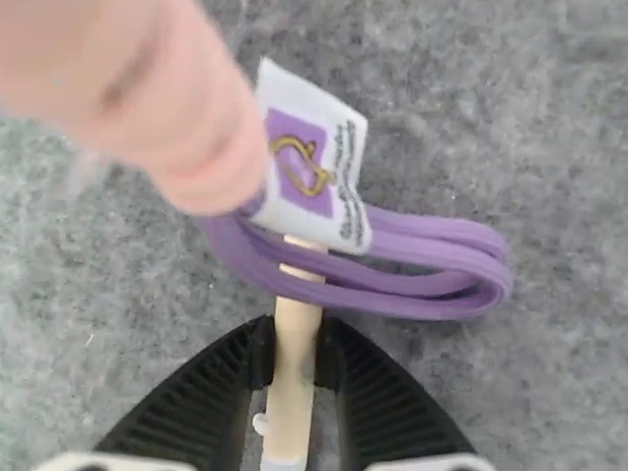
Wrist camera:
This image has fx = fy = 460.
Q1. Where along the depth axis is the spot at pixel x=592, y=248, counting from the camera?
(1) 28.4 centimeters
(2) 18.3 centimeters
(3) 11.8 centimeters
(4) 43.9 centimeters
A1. 3

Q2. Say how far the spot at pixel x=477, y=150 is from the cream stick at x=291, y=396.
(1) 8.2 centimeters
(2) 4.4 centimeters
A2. 1

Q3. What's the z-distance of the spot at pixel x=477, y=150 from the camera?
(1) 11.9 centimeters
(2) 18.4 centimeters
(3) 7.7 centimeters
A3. 1

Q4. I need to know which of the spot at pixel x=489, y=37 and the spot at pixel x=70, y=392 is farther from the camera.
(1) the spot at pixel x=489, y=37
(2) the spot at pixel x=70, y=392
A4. 2

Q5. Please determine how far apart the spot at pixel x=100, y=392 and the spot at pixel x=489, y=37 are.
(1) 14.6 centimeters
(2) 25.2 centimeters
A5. 1

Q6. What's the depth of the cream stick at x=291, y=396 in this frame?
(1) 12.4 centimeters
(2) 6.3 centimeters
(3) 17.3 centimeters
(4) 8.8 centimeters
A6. 1

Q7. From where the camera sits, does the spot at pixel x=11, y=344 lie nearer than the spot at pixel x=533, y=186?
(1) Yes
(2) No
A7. 2

